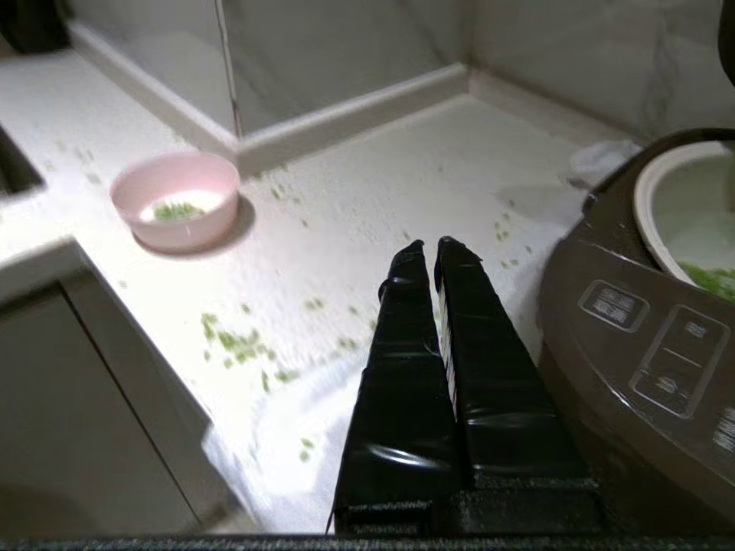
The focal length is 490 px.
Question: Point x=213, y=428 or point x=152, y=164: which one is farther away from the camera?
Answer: Point x=152, y=164.

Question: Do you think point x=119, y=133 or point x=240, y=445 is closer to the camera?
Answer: Point x=240, y=445.

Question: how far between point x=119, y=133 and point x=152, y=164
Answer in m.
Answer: Around 0.158 m.

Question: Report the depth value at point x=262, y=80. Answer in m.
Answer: Around 0.546 m.

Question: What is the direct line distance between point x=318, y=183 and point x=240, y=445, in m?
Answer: Around 0.329 m.

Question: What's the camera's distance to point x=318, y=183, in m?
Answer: Around 0.585 m.

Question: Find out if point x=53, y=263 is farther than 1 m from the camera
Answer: No.

